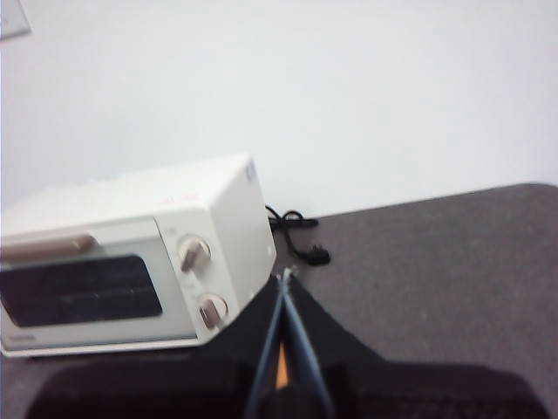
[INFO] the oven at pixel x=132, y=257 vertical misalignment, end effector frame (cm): down: 14.2
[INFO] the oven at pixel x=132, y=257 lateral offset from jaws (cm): left: 17.4
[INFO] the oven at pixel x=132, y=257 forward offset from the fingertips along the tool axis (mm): 282
